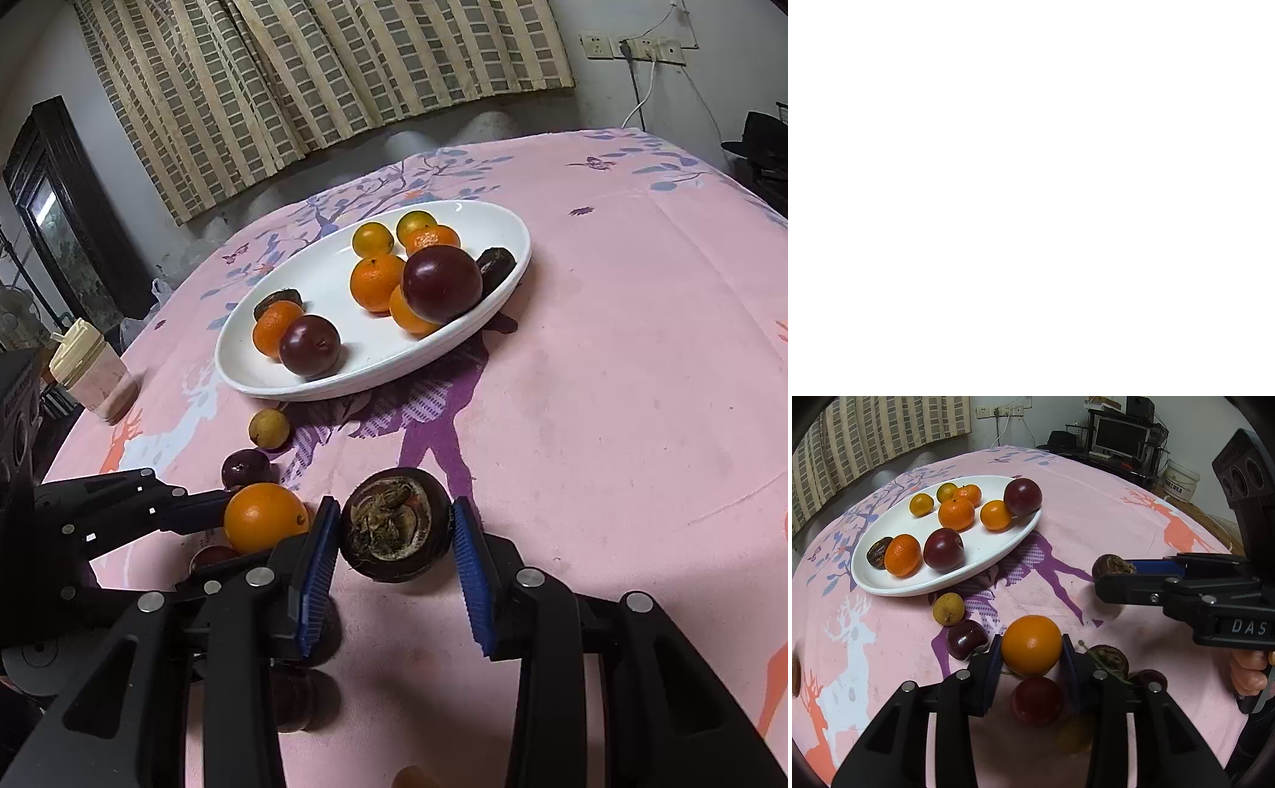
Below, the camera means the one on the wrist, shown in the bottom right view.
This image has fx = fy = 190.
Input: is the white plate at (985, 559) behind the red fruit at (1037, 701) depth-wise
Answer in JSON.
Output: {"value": true}
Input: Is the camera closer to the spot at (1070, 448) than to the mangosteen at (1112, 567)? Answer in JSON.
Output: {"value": false}
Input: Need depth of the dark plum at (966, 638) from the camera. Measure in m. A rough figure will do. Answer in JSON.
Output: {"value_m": 0.11}
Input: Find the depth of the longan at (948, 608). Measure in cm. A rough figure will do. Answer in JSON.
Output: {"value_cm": 13}
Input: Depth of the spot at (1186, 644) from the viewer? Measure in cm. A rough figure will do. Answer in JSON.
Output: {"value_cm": 12}
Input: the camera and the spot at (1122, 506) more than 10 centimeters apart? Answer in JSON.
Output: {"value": true}
